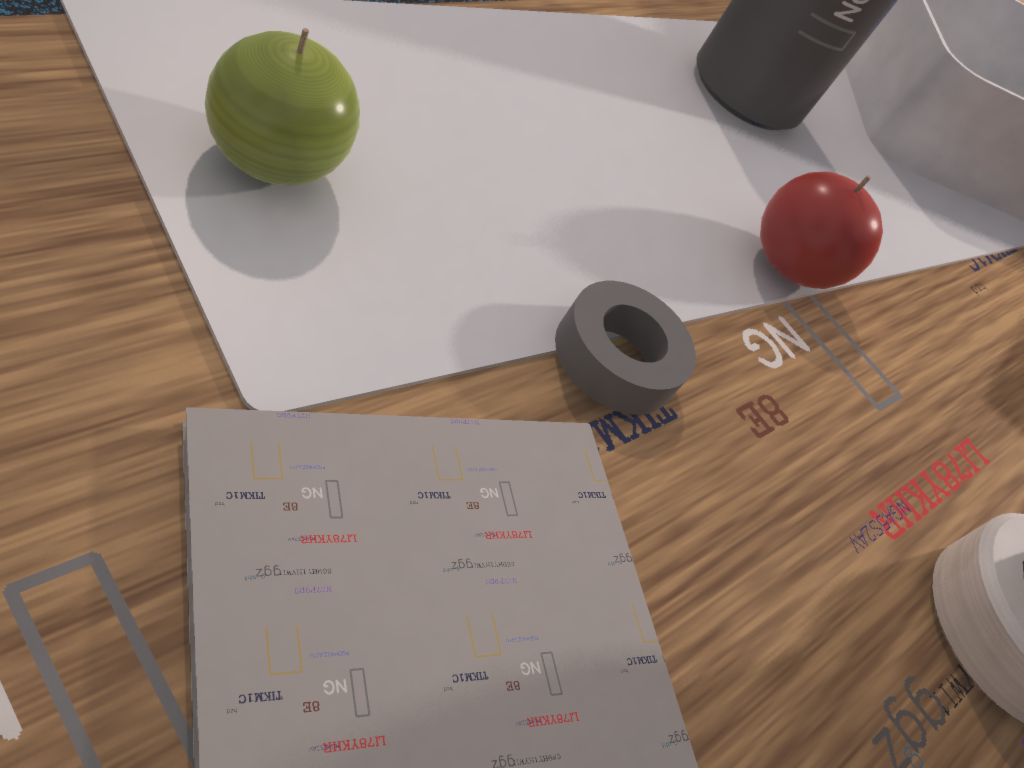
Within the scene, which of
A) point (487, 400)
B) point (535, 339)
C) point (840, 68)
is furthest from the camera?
point (840, 68)

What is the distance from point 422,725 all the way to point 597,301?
0.200 meters

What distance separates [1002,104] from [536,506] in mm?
477

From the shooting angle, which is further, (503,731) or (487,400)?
(487,400)

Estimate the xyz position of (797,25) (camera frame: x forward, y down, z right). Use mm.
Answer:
(548, -211, 168)

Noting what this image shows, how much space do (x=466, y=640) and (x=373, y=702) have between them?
37 millimetres

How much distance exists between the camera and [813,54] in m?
0.558

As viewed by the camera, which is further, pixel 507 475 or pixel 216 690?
pixel 507 475

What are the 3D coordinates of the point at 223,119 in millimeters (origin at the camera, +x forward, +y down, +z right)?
(360, -102, -112)

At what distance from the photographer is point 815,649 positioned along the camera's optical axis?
36.7 cm

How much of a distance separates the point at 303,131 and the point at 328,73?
0.026 m

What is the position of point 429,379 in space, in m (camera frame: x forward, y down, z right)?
(0.368, -0.002, -0.033)

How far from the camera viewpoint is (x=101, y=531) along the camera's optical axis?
282 millimetres

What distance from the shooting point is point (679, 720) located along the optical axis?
12.30 inches

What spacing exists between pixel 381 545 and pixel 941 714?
0.787 ft

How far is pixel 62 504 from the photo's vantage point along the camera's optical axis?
282 mm

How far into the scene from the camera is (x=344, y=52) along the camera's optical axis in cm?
47.2

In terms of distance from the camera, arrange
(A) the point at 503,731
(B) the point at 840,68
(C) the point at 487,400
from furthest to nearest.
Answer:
(B) the point at 840,68 → (C) the point at 487,400 → (A) the point at 503,731

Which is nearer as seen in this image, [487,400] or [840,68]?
[487,400]

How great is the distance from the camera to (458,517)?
32.5 cm

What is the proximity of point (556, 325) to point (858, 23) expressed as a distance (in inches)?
11.46

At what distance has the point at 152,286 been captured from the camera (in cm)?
34.3

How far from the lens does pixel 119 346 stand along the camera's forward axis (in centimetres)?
32.2
